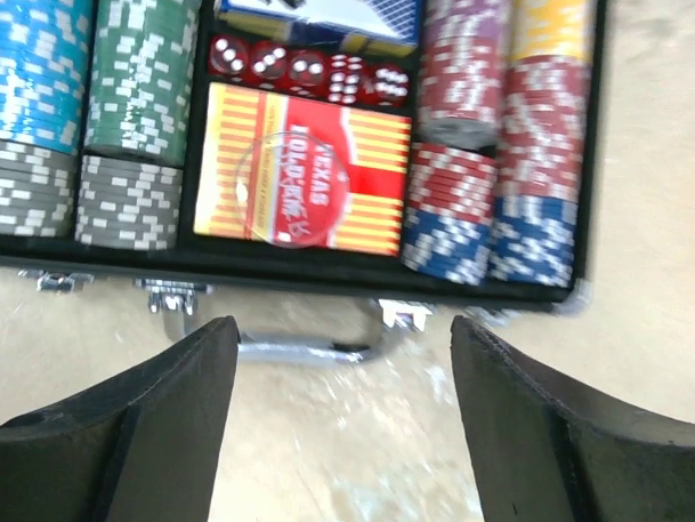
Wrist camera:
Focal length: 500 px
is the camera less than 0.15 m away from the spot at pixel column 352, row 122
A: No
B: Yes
A
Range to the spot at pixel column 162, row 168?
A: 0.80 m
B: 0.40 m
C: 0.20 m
C
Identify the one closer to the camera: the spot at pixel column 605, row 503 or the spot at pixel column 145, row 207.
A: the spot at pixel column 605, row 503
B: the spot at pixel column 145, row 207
A
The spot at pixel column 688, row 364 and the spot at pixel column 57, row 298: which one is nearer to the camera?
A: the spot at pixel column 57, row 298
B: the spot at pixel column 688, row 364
A
